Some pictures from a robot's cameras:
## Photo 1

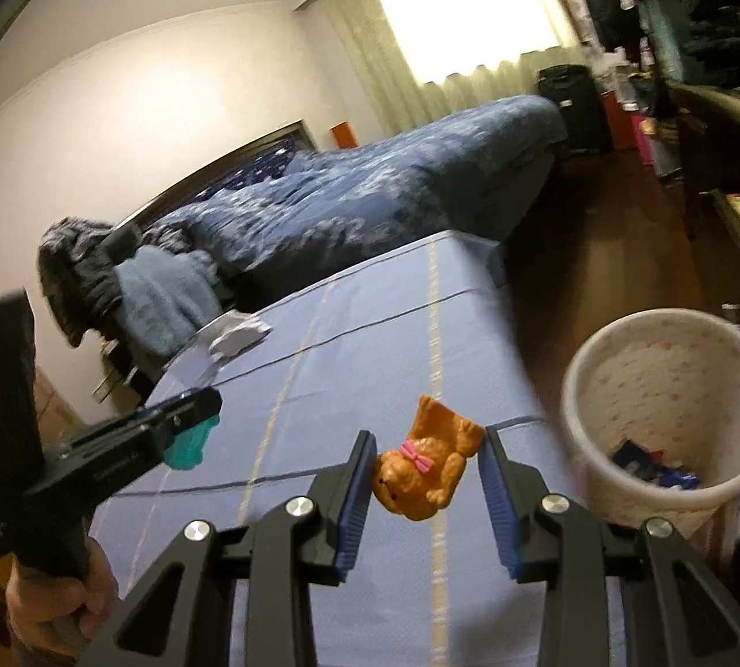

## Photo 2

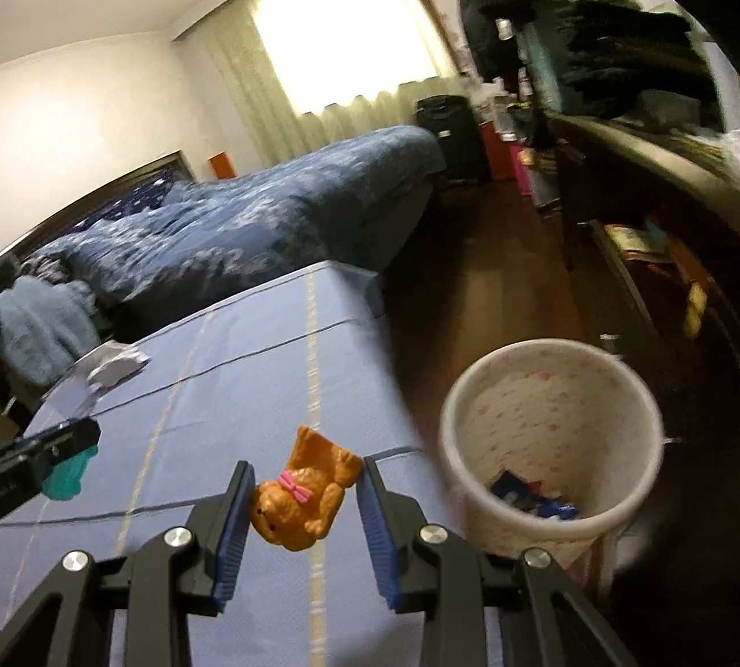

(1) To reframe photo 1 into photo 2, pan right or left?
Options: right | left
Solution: right
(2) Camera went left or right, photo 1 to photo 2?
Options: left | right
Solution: right
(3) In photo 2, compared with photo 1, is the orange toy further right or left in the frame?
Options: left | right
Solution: left
